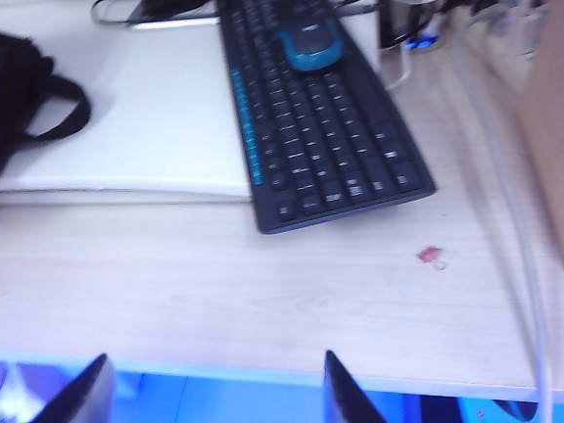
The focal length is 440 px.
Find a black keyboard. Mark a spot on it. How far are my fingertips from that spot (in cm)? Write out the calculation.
Where the fingertips would meet: at (221, 360), depth ≈ 9.6 cm
Black keyboard: at (321, 115), depth ≈ 41.6 cm
Ahead = object depth - fingertip depth = 41.6 - 9.6 = 32.0 cm
Right of the fingertips ≈ 6.4 cm
Down from the fingertips ≈ -10.4 cm
Distance = √(ahead² + right² + down²) = √(32.0² + 6.4² + (-10.4)²) = 34.3 cm
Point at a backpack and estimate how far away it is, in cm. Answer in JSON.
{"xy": [3, 119], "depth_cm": 48.0}
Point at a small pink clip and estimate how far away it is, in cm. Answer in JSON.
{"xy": [431, 258], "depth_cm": 38.3}
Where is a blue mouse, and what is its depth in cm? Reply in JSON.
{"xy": [306, 43], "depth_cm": 44.6}
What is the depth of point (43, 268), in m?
0.456
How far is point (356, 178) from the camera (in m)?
0.358
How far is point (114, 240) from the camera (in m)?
0.465
